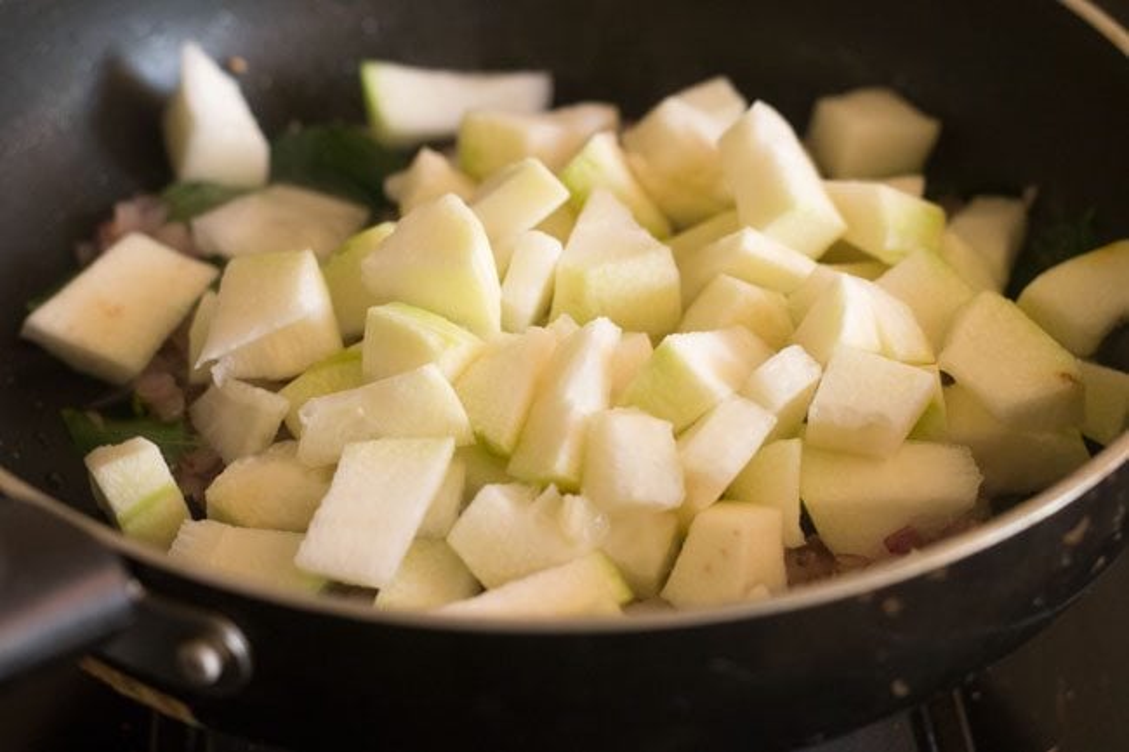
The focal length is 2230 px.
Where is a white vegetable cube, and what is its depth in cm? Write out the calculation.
Location: (118, 308)
Endpoints: (47, 349), (198, 261)
Span in pixels = √((198 − 47)² + (349 − 261)²) = 175 px
Actual span ≈ 3.2 cm
Distance = focal length × actual span ÷ span in pixels = 2230 × 3.2 ÷ 175 = 40.8 cm
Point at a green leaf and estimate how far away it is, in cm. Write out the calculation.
Location: (127, 429)
Endpoints: (63, 421), (200, 443)
Span in pixels = √((200 − 63)² + (443 − 421)²) = 139 px
Actual span ≈ 2.4 cm
Distance = focal length × actual span ÷ span in pixels = 2230 × 2.4 ÷ 139 = 38.5 cm
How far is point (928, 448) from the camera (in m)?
0.361
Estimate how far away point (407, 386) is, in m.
0.355
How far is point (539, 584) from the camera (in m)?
0.335
